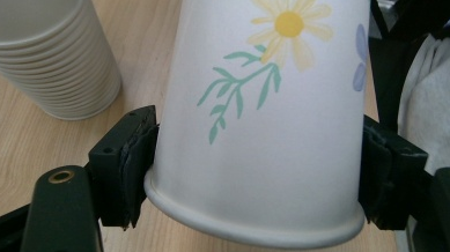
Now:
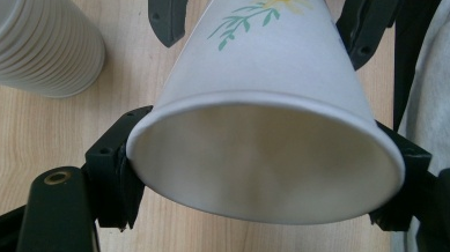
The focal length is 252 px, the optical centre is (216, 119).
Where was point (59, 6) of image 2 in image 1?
[97, 31]
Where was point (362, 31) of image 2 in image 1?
moved
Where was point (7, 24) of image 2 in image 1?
[58, 28]
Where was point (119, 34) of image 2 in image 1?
[136, 72]
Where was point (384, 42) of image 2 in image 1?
[367, 100]
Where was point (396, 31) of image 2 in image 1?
[376, 93]
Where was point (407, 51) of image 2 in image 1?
[388, 109]
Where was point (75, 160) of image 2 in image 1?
hidden
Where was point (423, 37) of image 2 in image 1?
[400, 99]
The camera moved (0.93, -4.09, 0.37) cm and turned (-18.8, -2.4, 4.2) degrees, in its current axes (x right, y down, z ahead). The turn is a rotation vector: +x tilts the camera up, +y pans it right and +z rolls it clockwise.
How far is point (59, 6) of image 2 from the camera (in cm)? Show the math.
Match in image 1: (97, 31)
Lens distortion: small
With the camera's turn undone = (97, 31) rotated by (18.8, 2.4, -4.2) degrees = (78, -64)
Parallax in y = -64 − 6 = -70 px
Pixels from centre = -64 − 119 = -183 px
Depth = (focal length × move down − pixels from centre × move ahead) ÷ parallax = (252 × (-4.09) − (-183) × 0.37) ÷ (-70) = (-1030.68 − (-67.71)) ÷ (-70) = -962.97 ÷ (-70) = 13.8 cm
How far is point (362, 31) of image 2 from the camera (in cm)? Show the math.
Match in image 1: it moved, so can't triangulate
Estimated depth ≈ 8.5 cm
